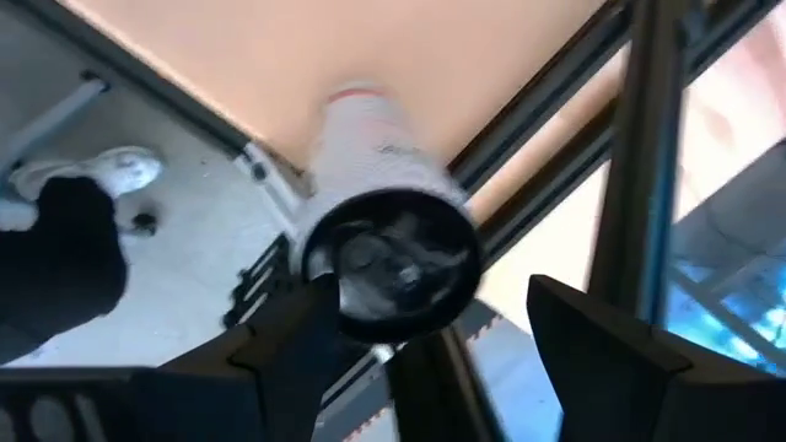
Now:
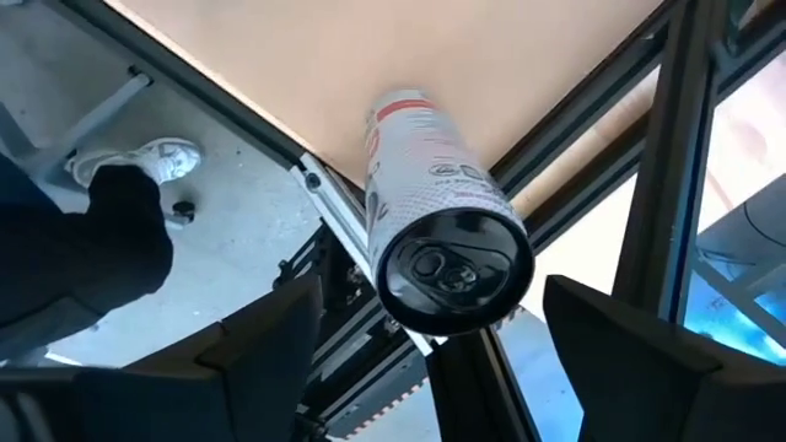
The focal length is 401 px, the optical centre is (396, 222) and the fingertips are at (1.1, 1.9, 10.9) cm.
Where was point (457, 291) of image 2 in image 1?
[399, 291]
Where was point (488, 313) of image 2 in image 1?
[436, 315]
